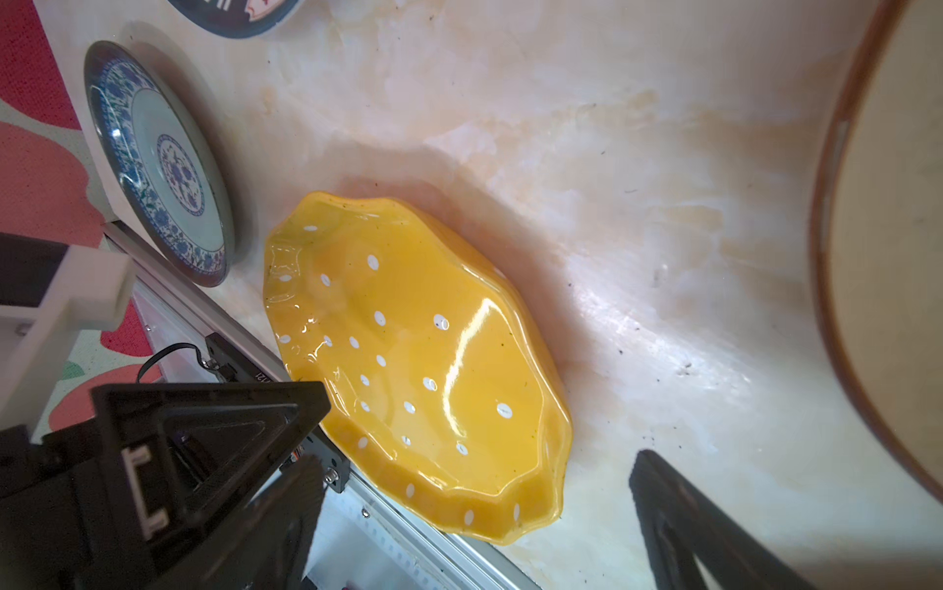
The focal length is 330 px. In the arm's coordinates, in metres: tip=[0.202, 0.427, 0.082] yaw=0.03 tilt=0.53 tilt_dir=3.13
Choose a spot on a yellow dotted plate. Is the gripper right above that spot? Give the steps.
Yellow dotted plate: at (398, 318)
Where the gripper would land: (546, 348)
Error right in the image ≈ -0.076 m
Error up in the image ≈ -0.003 m
Image right, in the arm's axes = (cos(yaw), sin(yaw)) = (cos(0.03), sin(0.03)) = (1.000, 0.030)
Image up, in the arm's axes = (-sin(yaw), cos(yaw)) = (-0.030, 1.000)
Move = error right · image right + error up · image up = -0.076 · (1.000, 0.030) + (-0.003) · (-0.030, 1.000) = (-0.076, -0.005) m
Target = tip + move = (0.202, 0.427) + (-0.076, -0.005) = (0.126, 0.422) m
Distance to move = √((-0.076)² + (-0.005)²) = 0.076 m
Lined up (within 0.02 m)? 0.076 ≥ 0.02, so no
